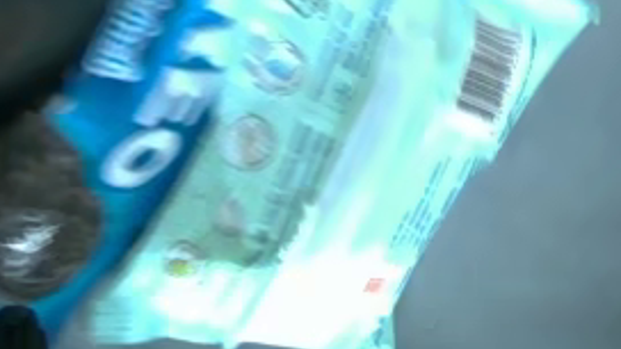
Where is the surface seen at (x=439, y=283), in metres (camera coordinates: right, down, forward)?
(0.041, 0.034, 0.235)

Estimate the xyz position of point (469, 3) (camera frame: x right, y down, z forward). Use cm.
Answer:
(4.2, -4.5, 18.9)

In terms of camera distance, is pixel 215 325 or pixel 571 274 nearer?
pixel 215 325

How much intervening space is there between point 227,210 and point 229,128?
0.021m

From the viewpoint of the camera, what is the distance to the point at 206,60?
189 millimetres

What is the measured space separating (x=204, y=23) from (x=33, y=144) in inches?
2.06

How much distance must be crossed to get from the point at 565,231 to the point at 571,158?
24mm

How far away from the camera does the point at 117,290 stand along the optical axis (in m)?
0.204

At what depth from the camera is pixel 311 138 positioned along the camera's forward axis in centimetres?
19.1

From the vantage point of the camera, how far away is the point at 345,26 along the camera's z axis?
0.188 metres

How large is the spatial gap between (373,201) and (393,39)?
4.2 centimetres

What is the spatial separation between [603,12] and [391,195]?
8.5 cm

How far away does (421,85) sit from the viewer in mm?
185

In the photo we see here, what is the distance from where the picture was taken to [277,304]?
201 mm

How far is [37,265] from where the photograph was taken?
201 millimetres

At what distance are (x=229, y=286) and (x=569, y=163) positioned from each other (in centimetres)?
10.7

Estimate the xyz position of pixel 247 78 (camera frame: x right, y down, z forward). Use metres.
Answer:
(-0.015, -0.025, 0.191)

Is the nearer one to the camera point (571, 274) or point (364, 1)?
point (364, 1)

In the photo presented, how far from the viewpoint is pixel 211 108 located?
194mm

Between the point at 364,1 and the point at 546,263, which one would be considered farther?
the point at 546,263

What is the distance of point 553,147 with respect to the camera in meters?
0.221
